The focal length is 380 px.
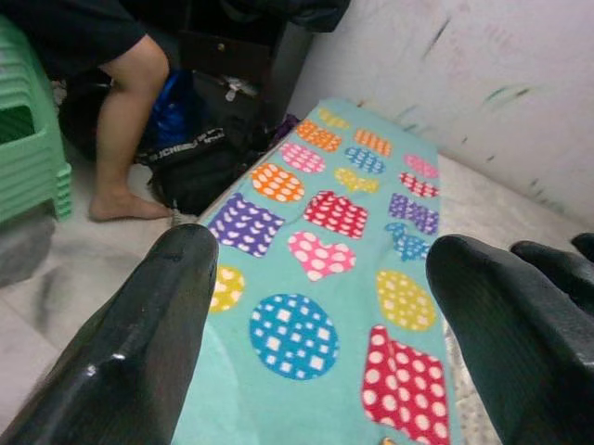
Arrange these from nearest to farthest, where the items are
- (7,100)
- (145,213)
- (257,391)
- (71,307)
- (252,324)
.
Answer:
(257,391) → (252,324) → (7,100) → (71,307) → (145,213)

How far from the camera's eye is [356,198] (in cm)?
90.1

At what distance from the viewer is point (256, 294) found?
55.8 centimetres

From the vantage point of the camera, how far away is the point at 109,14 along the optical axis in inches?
31.53

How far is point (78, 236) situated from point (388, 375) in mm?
908

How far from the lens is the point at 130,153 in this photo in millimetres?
994

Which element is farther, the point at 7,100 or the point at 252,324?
the point at 7,100

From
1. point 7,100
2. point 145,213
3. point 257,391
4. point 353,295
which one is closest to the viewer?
point 257,391

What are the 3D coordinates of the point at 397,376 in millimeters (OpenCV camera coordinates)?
(136, 222, 542)

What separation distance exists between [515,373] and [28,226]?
3.909ft

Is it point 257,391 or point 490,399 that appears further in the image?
point 257,391

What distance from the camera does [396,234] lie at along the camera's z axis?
848mm

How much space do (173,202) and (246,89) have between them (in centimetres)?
42.3

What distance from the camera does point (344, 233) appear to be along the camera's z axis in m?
0.77

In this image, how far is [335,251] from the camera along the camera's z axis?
708mm

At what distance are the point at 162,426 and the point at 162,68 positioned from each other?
99.7 cm

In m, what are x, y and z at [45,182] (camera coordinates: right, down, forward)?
(-0.632, -0.099, 0.927)

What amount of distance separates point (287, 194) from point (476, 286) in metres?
0.73

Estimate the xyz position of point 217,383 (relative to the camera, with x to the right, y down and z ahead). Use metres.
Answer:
(-0.097, 0.185, 0.433)

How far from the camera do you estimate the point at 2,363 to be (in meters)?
0.78

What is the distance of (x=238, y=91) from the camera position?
118.9 centimetres

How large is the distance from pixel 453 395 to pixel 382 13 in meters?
1.23

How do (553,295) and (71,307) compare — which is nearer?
(553,295)
